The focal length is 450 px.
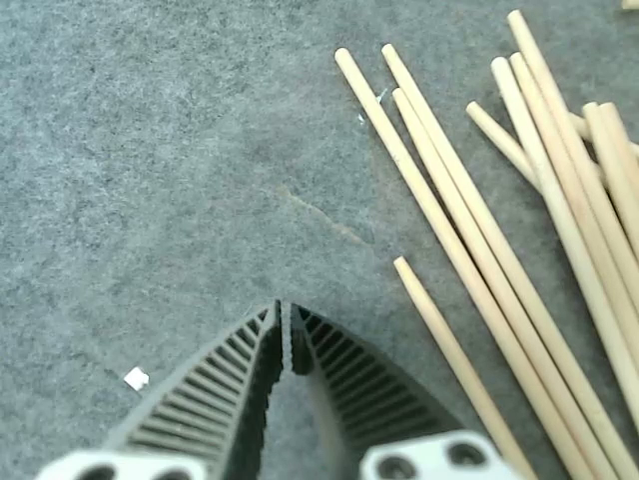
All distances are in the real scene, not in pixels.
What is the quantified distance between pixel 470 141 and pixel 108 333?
0.402ft

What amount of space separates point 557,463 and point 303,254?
3.56 inches

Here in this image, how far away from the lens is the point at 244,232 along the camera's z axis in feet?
0.44

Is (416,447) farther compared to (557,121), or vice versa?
(557,121)

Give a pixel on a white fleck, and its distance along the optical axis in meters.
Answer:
(136, 378), 0.128 meters

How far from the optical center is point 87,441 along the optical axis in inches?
4.90

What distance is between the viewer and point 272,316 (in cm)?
11.5

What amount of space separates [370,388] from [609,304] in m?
0.08

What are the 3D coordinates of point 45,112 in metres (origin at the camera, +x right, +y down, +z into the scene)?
(-0.084, -0.039, 0.145)

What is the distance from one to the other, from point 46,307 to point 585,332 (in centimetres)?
15.6

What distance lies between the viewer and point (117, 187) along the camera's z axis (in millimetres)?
140

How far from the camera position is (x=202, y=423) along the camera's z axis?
0.08m

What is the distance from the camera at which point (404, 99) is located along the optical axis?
14.1 centimetres

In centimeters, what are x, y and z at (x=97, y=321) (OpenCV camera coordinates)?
(-6.1, 2.5, 13.1)

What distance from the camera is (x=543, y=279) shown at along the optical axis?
0.13 meters

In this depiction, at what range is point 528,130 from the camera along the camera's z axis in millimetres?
130
